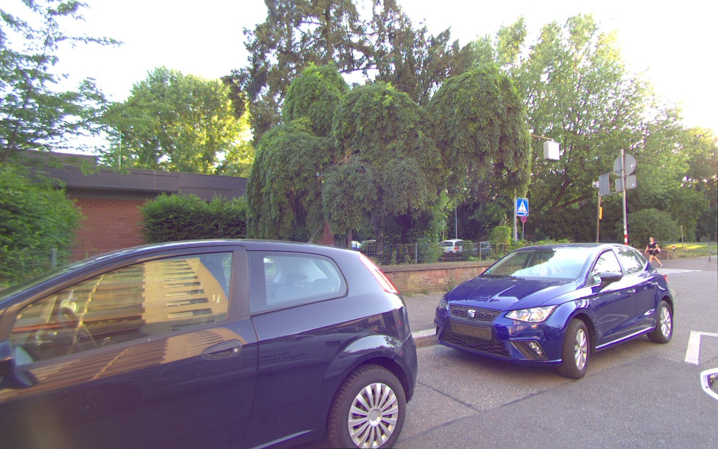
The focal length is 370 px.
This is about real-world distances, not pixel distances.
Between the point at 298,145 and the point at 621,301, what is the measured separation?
7549 mm

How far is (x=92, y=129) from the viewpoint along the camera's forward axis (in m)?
9.03

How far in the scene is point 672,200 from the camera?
101 ft

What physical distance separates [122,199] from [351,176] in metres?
11.0

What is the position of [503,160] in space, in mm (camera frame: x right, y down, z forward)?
(3441, -1565, 8968)

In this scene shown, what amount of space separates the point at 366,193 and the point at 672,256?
2322 centimetres

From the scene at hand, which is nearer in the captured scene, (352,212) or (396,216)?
(352,212)

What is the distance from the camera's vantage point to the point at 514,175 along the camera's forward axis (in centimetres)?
968

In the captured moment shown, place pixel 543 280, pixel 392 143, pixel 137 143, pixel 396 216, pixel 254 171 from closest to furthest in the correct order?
pixel 543 280
pixel 392 143
pixel 254 171
pixel 396 216
pixel 137 143

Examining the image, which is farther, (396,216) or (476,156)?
(396,216)

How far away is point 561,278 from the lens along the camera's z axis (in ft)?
14.4

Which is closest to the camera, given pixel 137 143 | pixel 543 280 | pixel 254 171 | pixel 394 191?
pixel 543 280

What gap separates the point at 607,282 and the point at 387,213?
6993 mm

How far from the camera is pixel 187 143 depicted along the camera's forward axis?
138ft

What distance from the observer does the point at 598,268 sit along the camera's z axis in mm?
4487

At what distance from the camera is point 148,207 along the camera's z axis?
12677mm

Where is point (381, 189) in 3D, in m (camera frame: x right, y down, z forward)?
(0.50, -0.88, 8.98)

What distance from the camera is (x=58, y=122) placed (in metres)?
9.09

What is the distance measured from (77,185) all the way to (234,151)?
33372mm

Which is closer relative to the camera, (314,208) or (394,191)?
(394,191)

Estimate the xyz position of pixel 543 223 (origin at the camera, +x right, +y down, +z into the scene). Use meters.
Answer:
(14.57, -0.31, 29.56)

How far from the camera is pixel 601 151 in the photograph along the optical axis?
97.0 ft

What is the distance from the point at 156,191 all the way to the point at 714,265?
2633 centimetres
